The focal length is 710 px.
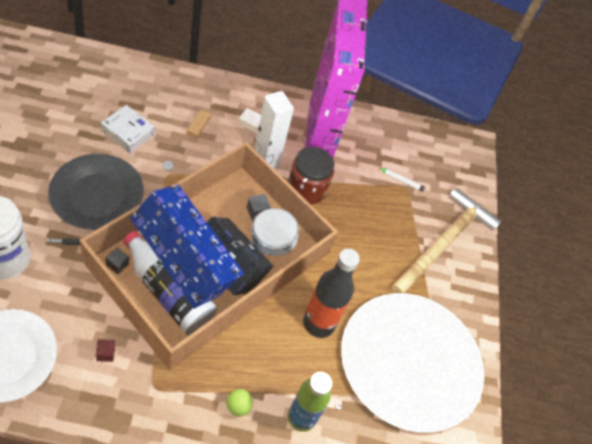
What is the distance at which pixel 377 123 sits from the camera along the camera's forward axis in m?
1.587

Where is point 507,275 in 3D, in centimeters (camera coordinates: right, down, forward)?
(65.2, 16.3, 227.3)

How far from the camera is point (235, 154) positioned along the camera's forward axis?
1.386 meters

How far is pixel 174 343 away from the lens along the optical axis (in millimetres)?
1218

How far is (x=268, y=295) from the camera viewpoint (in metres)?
1.291

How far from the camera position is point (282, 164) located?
1.478 m

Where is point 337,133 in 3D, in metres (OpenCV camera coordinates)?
(0.081, -0.173, 1.384)

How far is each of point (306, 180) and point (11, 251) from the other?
54.7 cm

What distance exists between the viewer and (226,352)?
1229 millimetres

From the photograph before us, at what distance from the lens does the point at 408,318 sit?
1320 mm

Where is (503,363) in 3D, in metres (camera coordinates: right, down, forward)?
(0.587, 0.400, 2.102)

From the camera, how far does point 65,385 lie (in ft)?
3.776

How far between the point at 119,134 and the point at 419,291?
0.661 meters

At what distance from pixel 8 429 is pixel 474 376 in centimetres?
77.2

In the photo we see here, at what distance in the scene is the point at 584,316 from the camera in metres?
2.241

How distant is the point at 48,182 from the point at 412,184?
0.734m
